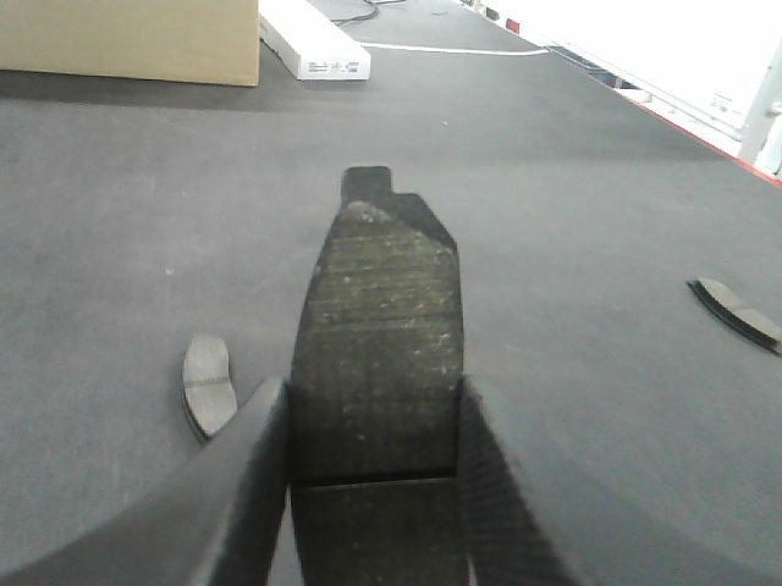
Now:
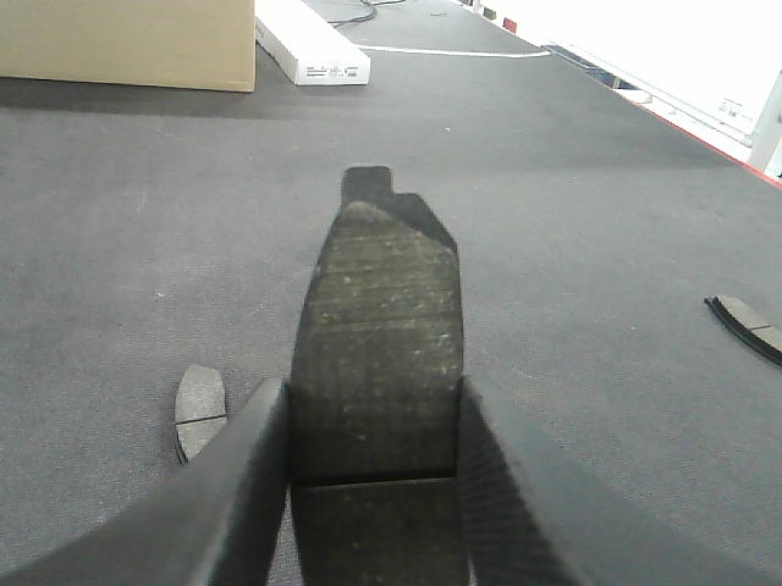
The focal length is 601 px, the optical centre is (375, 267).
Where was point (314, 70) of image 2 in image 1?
[316, 65]
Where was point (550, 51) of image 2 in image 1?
[549, 50]
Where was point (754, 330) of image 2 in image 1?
[733, 310]
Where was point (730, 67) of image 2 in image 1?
[721, 64]
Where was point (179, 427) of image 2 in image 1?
[186, 390]
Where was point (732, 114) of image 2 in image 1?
[723, 109]
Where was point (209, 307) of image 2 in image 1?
[215, 283]
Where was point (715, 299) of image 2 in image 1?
[697, 282]
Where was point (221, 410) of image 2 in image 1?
[226, 374]
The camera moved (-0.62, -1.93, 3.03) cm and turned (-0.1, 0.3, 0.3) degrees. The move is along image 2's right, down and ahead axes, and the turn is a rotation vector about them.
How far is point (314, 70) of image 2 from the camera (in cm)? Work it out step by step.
In image 1: (316, 65)
Lens distortion: small
Without the rotation = (316, 65) rotated by (0.1, -0.3, -0.3) degrees = (312, 64)
Shift in y = 64 - 70 = -6 px, too small to triangulate
Estimated depth ≈ 105.4 cm
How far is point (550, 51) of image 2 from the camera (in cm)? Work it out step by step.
In image 1: (549, 50)
Lens distortion: small
Without the rotation = (549, 50) rotated by (0.1, -0.3, -0.3) degrees = (545, 48)
Shift in x = 545 - 550 = -5 px, too small to triangulate
Estimated depth ≈ 149.9 cm
